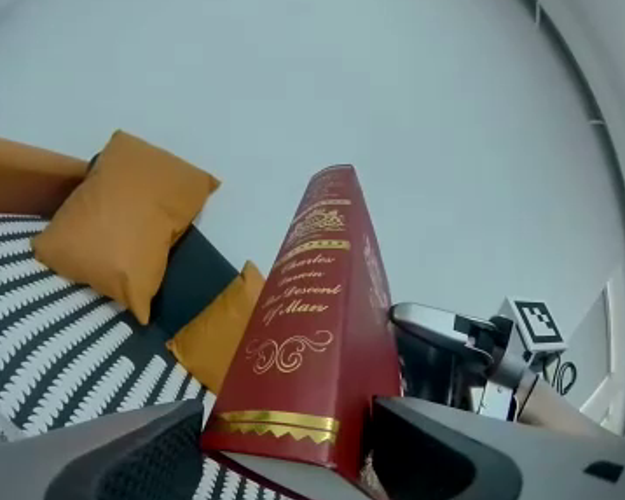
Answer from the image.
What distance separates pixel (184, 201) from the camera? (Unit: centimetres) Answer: 72.4 centimetres.
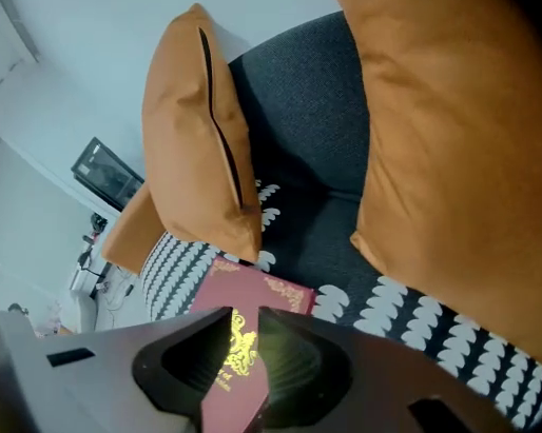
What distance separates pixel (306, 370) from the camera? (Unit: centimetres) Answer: 6.0 centimetres.
